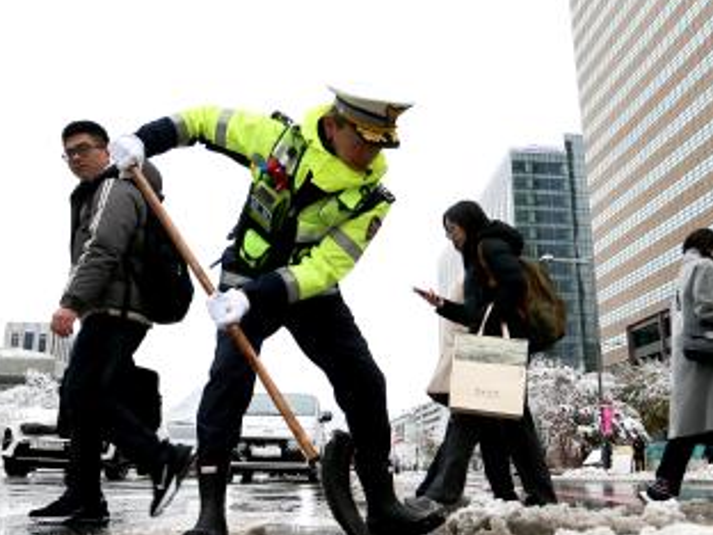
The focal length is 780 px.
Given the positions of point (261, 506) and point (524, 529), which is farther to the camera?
point (261, 506)

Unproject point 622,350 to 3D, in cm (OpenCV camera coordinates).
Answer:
(2746, 859, 7869)

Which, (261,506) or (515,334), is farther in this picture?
(261,506)

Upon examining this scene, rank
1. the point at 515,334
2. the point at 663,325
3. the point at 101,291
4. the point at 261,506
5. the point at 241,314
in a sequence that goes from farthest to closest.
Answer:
the point at 663,325 > the point at 261,506 > the point at 515,334 > the point at 101,291 > the point at 241,314

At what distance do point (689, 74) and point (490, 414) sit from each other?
73.6m

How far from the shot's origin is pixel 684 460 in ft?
15.9

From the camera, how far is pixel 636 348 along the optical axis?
75.1 meters

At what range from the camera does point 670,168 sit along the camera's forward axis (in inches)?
2808

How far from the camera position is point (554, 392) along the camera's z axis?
56342 mm

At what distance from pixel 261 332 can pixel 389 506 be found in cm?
85

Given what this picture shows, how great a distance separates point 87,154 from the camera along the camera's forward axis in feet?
14.1

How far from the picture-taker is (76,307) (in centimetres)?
382

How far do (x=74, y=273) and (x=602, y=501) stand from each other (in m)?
4.85

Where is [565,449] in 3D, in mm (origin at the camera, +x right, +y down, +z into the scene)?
(15062, 13037, 55002)

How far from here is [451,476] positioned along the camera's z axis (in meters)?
4.56

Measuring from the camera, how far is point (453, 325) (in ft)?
17.8

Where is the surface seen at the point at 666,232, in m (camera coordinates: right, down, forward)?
(28.90, -3.27, 71.16)

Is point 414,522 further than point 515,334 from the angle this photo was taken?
No

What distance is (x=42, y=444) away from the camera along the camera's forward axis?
12709 mm

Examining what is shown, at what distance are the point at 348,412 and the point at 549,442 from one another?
57.4 m

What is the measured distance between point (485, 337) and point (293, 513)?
66.9 inches

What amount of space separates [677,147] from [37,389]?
63.2m

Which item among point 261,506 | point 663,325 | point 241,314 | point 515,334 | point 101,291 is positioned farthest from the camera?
point 663,325
